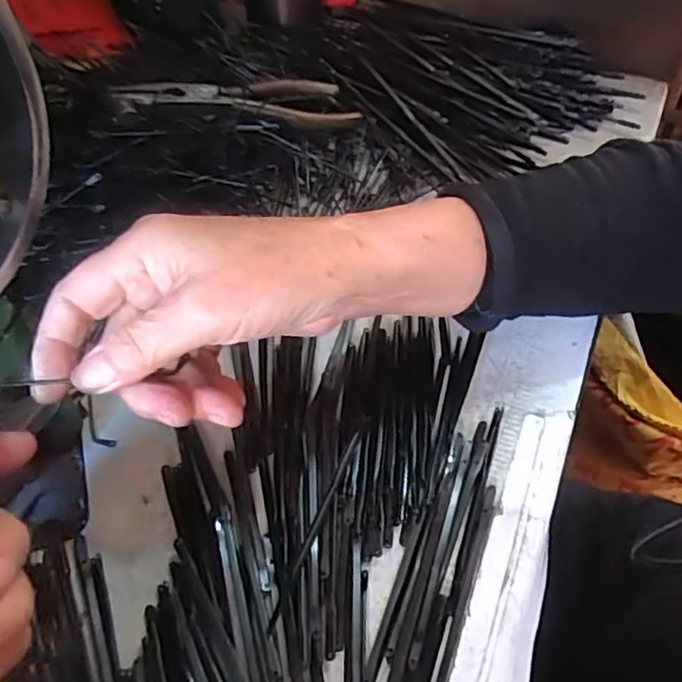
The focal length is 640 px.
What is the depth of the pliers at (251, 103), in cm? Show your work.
Opposite edges: (109, 91), (360, 112)
Actual size across the line of sight ≈ 16.1 cm
Size in the image = √((360 - 109)² + (112 - 91)²) = 252 px
Depth = focal length · actual size / size in the image = 640 · 16.1 / 252 = 40.9 cm
